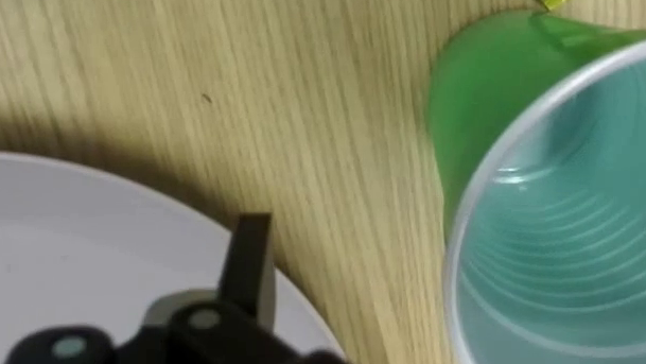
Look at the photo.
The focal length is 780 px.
> In this picture, how far from the camera is the surface at column 377, row 235?
A) 10.8 in B) 22.2 in C) 7.5 in D) 15.5 in
A) 10.8 in
> What's the 3D distance the surface at column 632, row 241 to the surface at column 262, row 115?
A) 9.9 in B) 4.7 in
B) 4.7 in
> How far is the surface at column 329, row 35 from where the picture was taken?
A) 9.7 in B) 28.3 in C) 13.8 in D) 19.8 in
A) 9.7 in
